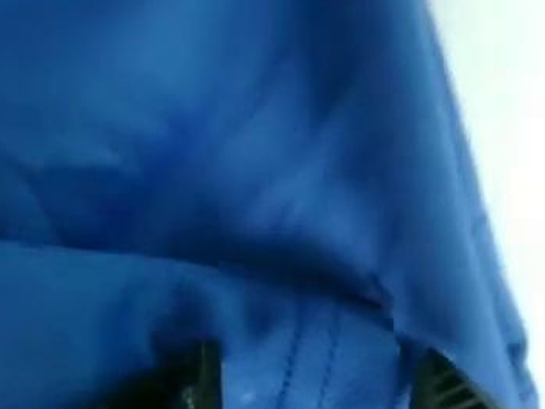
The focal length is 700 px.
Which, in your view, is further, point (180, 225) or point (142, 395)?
point (180, 225)

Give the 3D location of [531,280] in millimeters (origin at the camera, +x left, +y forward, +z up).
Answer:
(-55, 149, -16)

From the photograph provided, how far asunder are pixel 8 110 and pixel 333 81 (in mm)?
59

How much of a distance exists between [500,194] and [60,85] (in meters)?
0.09

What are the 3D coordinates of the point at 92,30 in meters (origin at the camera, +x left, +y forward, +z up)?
(0.031, 0.126, 0.030)

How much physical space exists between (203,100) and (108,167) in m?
0.02

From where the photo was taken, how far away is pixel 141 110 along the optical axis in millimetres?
130

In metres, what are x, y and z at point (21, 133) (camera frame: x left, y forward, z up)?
(0.046, 0.130, 0.013)

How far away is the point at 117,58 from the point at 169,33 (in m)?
0.01

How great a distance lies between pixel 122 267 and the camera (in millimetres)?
126

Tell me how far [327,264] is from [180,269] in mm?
29

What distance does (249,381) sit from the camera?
0.439ft

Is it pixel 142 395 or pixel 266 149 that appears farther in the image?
pixel 266 149

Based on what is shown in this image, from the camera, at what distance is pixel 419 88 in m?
0.13

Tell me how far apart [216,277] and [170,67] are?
0.128ft

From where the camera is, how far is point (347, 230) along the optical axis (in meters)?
0.14

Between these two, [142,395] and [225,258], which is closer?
[142,395]

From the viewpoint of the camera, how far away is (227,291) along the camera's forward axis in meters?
0.13

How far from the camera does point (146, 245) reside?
0.14m

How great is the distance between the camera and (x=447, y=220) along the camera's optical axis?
13.3cm

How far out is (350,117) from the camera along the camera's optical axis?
131 millimetres
